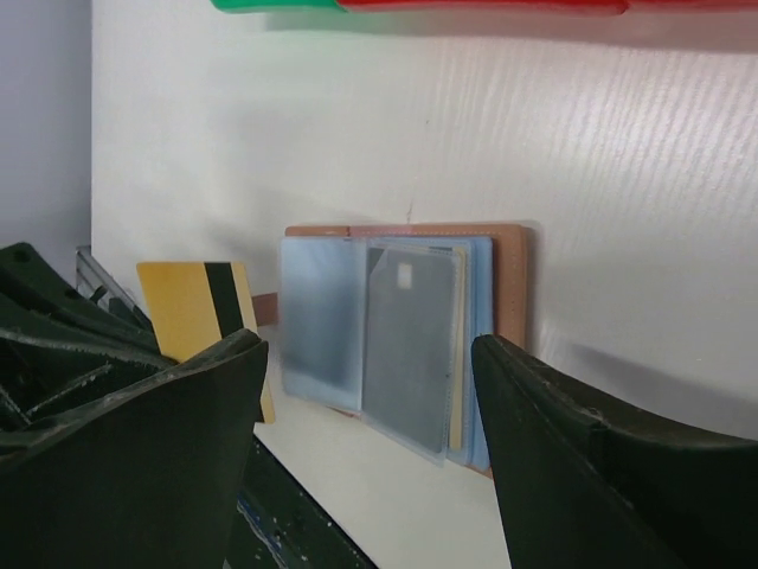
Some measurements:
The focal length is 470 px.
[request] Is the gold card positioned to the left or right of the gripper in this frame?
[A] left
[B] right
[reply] A
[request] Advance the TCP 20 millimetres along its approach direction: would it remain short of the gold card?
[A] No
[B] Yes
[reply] B
